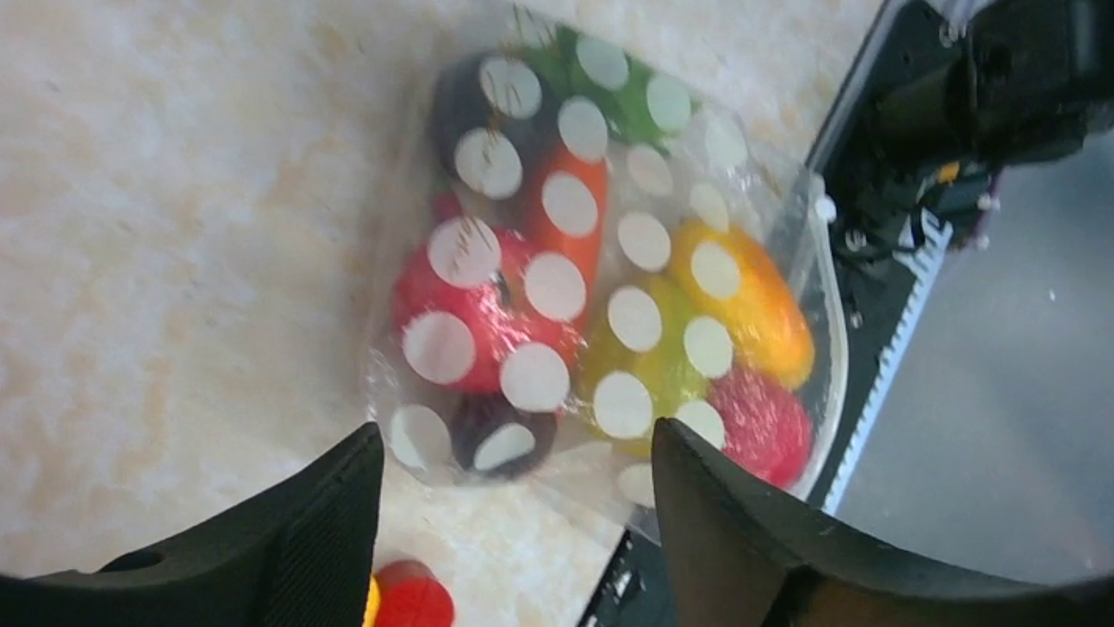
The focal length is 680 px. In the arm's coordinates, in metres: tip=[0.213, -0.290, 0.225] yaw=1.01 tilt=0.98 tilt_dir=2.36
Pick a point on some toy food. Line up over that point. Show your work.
Toy food: pixel (746, 301)
Where the gripper would land: (420, 416)
Gap right in the image ≈ 0.165 m
Gap up in the image ≈ 0.057 m
Image right, in the arm's axes = (cos(yaw), sin(yaw)) = (cos(1.01), sin(1.01)) = (0.532, 0.847)
Image up, in the arm's axes = (-sin(yaw), cos(yaw)) = (-0.847, 0.532)
Move = gap right · image right + gap up · image up = 0.165 · (0.532, 0.847) + 0.057 · (-0.847, 0.532) = (0.040, 0.170) m
Target = tip + move = (0.213, -0.290) + (0.040, 0.170) = (0.253, -0.120) m
Distance to move = √(0.040² + 0.170²) = 0.175 m
Lined up to begin with (within 0.02 m)? 0.175 ≥ 0.02, so no
